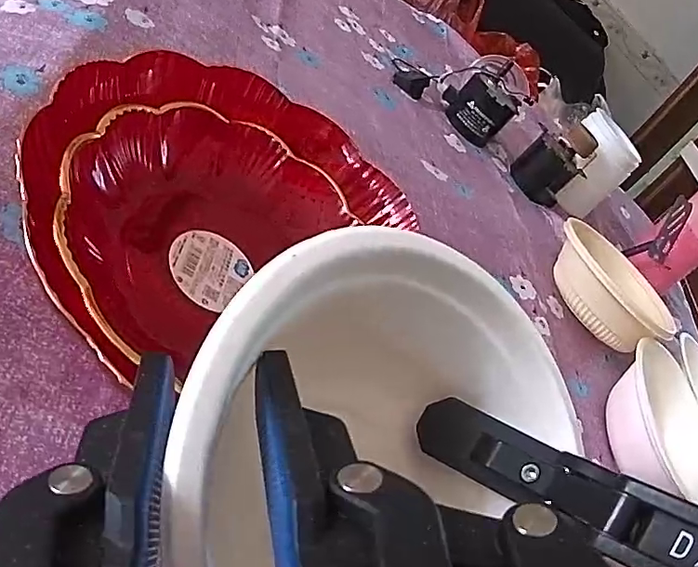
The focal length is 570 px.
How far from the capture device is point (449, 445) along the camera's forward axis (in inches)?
6.44

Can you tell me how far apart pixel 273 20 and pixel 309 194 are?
241 millimetres

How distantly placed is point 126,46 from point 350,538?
0.300 meters

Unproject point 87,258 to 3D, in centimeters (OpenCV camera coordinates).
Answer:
(-9.0, -0.8, 18.4)

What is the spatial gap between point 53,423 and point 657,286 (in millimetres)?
710

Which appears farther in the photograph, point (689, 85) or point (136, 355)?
point (689, 85)

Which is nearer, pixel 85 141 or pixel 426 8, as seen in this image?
pixel 85 141

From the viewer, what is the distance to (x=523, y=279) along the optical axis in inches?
17.96

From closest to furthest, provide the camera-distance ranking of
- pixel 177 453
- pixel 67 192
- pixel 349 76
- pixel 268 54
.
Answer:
pixel 177 453, pixel 67 192, pixel 268 54, pixel 349 76

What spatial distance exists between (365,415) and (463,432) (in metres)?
0.030

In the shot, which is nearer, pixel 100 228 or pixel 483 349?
pixel 483 349

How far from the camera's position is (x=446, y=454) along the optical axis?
16.3 centimetres

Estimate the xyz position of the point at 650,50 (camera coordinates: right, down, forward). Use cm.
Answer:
(116.3, -78.8, 178.0)

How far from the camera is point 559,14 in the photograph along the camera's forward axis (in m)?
1.512

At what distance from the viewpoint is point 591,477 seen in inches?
5.18

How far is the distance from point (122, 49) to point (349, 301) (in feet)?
0.760

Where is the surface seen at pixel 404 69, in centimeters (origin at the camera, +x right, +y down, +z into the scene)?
(6.5, -22.0, 57.0)

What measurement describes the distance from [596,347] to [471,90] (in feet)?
0.898

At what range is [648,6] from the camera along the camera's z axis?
1675 mm

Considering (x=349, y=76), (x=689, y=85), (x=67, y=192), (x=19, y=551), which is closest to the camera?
(x=19, y=551)

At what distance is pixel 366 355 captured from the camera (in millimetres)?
158

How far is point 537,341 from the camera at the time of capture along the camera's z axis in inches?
6.38

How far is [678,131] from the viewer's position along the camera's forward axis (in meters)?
1.683
